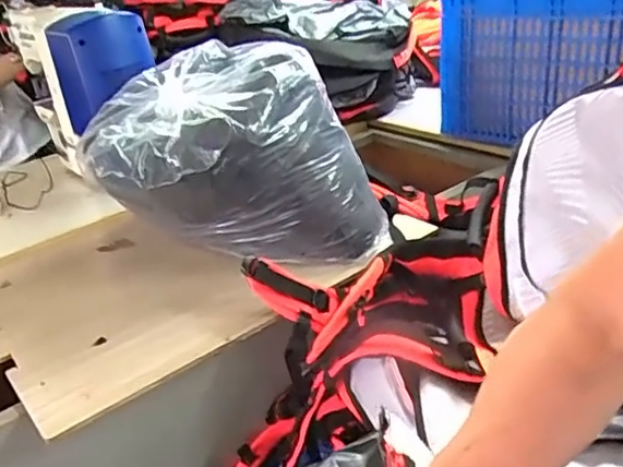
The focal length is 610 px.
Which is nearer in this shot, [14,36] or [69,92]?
[69,92]

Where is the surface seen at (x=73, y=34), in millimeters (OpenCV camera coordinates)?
(-437, -366, 1100)

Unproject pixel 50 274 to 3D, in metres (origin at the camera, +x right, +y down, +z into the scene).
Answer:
(-0.443, 0.070, 1.016)

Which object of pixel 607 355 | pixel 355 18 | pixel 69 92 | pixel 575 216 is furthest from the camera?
pixel 355 18

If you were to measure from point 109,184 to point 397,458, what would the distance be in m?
0.58

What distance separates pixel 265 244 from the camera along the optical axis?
0.95 m

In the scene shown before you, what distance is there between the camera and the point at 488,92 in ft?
4.22

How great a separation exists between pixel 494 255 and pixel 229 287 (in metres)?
0.41

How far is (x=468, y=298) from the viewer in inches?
38.52

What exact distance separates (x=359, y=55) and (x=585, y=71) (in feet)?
1.77

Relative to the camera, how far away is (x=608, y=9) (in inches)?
43.34

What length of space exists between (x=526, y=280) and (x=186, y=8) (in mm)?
1255

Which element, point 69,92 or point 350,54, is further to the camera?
point 350,54

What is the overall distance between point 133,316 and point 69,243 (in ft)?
0.96

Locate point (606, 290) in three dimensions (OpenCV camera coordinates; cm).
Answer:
(16.7, 3.3, 35.9)

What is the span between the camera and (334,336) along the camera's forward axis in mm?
848

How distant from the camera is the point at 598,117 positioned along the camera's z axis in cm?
84.9

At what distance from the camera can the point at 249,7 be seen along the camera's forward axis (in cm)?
143.5

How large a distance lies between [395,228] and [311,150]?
0.22 meters

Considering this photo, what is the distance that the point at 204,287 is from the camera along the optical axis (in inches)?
36.84

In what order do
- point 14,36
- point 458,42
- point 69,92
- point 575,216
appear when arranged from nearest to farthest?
point 575,216
point 69,92
point 458,42
point 14,36

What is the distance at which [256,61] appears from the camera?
0.95m

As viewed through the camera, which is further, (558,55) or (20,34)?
(20,34)
